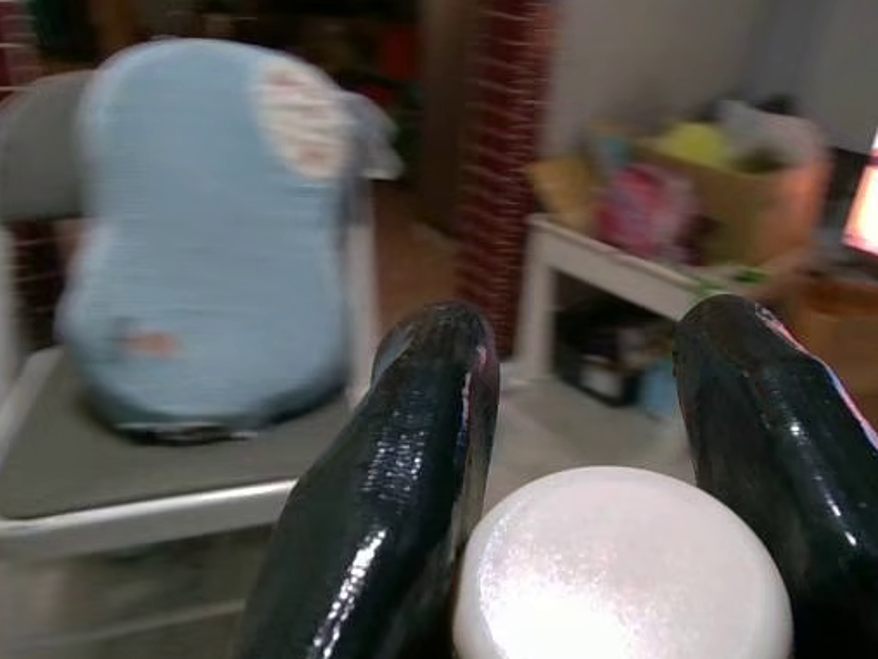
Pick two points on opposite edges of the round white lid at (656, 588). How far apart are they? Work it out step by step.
Physical span ≈ 2.9 cm
Opposite edges: (460, 588), (783, 588)
Span in the image = 783 - 460 = 323 px
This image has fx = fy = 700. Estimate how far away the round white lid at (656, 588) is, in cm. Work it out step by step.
Depth = focal length * physical span / span in the image = 700 * 2.9 / 323 = 6.3 cm
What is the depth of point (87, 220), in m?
0.803
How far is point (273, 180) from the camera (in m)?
0.844
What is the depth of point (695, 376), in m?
0.093
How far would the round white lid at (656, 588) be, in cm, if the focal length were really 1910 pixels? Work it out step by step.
Depth = focal length * physical span / span in the image = 1910 * 2.9 / 323 = 17.1 cm
